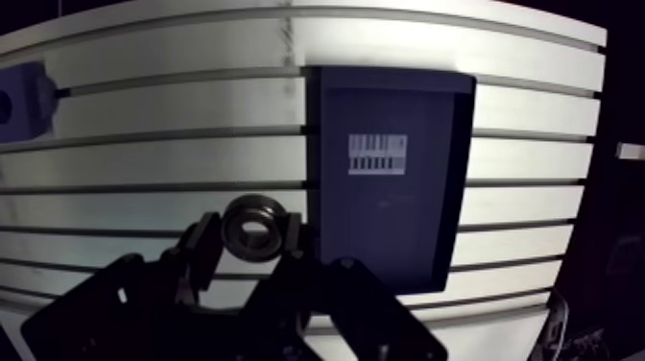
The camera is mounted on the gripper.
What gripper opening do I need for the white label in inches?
around 1.4in
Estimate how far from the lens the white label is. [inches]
around 12.3in
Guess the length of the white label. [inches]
around 2.0in
